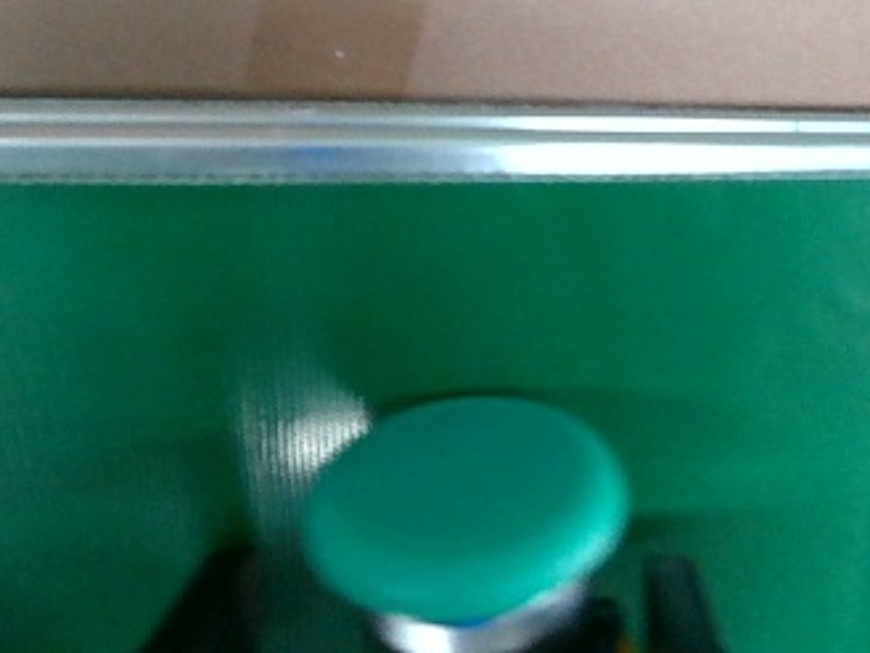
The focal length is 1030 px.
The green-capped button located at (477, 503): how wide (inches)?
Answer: My estimate is 1 inch.
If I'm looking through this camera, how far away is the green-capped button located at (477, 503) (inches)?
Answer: The depth is 5 inches.
